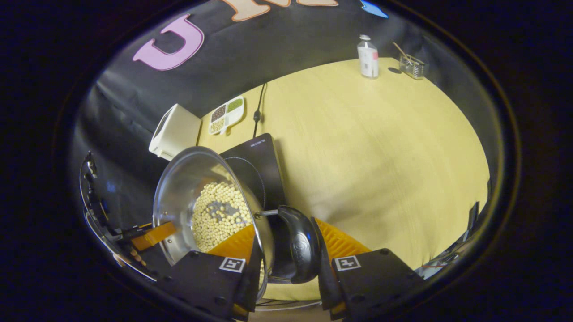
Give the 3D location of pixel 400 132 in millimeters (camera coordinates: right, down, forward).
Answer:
(177, -58, 167)

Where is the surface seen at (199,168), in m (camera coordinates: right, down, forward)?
(-0.151, 0.007, 0.215)

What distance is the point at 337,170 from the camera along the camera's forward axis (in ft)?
0.61

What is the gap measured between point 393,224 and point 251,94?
17.70 inches

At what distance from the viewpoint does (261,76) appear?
412 millimetres

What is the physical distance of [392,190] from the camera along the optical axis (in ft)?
0.48

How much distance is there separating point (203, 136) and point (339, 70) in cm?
43.8

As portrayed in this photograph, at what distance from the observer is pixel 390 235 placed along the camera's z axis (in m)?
0.12

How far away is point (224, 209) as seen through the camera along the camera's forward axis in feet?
0.72

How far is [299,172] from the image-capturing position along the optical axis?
0.20 m

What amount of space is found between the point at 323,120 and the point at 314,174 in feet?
0.35

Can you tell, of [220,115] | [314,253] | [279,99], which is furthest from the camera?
[220,115]

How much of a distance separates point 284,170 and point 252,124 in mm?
146

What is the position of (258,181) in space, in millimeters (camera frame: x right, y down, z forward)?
(-40, 27, 197)

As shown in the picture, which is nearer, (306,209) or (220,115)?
(306,209)

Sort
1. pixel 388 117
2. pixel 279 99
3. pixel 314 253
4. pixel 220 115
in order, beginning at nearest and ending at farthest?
pixel 314 253 < pixel 388 117 < pixel 279 99 < pixel 220 115

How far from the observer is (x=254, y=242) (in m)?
0.10

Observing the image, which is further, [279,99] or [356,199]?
[279,99]

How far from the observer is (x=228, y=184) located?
0.743 feet

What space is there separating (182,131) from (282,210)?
445 millimetres

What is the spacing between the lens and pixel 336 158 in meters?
0.19

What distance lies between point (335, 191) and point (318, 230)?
76 mm
